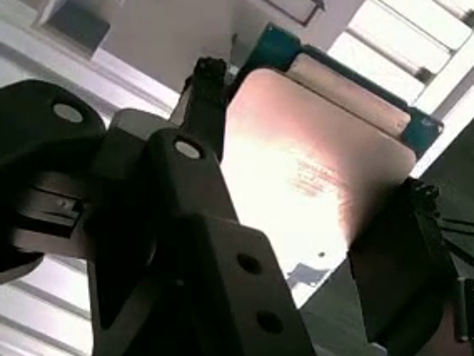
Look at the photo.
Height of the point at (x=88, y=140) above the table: 26 cm
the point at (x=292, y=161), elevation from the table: 23 cm
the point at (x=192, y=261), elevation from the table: 29 cm
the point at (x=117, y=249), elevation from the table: 27 cm
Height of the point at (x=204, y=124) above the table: 24 cm
